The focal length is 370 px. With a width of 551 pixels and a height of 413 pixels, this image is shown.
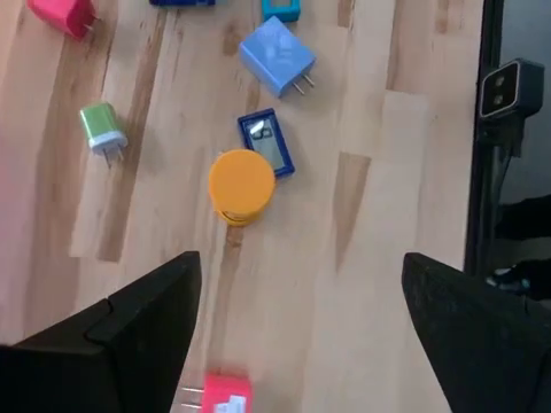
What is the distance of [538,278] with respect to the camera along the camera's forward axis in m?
1.098

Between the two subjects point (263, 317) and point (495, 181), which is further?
point (495, 181)

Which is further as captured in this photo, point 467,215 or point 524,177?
point 524,177

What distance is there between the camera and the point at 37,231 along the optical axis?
1.040 ft

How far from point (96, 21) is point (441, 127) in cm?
34.6

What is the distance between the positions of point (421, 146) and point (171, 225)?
24.9 centimetres

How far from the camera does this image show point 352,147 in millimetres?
357

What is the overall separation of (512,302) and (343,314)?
27.6 cm

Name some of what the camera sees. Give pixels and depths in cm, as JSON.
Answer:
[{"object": "orange hourglass", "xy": [242, 186], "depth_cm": 24.3}]

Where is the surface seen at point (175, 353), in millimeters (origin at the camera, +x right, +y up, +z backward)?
(-23, -34, -85)

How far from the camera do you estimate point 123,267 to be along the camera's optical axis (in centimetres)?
32.2

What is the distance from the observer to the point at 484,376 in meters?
0.073

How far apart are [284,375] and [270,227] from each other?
0.131 m

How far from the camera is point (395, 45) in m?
0.374

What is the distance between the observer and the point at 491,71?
0.381 metres

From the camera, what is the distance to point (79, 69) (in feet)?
1.105

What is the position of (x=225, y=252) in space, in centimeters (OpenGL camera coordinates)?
(-4.5, -4.2, -33.3)

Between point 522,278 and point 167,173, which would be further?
point 522,278
